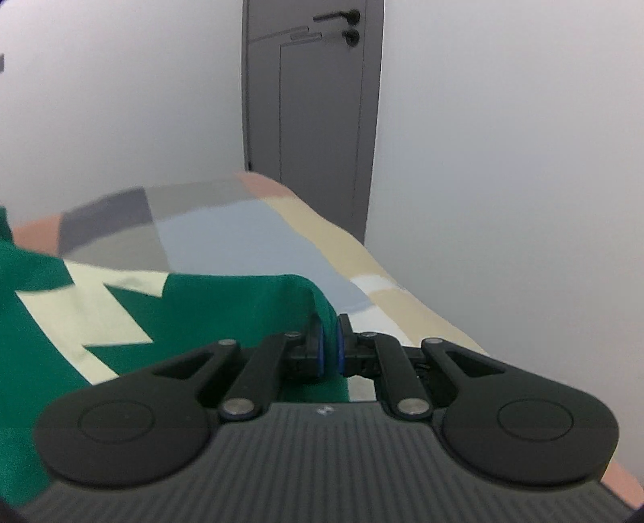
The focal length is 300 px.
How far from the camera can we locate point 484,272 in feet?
1.96

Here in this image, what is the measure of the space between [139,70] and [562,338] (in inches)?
70.55

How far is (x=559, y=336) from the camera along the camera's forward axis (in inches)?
17.95

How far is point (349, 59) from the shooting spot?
0.74 meters

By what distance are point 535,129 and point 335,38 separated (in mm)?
655

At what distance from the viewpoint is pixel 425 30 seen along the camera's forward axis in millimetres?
514

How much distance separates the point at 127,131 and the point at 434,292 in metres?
1.44

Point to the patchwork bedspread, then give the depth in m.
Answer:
[225, 237], 0.322 m

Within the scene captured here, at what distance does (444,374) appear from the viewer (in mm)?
67

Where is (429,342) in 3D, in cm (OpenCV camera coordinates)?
(3.4, 3.2, 8.8)

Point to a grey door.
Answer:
(314, 112)

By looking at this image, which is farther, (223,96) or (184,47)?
(223,96)

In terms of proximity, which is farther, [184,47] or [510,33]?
[184,47]

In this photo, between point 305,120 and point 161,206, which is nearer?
point 161,206

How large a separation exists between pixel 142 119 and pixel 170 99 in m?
0.17

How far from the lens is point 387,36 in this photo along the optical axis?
0.60 m

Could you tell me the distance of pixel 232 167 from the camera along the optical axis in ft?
4.97

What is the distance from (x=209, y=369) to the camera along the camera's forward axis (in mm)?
68

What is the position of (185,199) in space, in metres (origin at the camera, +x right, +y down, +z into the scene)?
(-0.206, -0.069, 0.402)
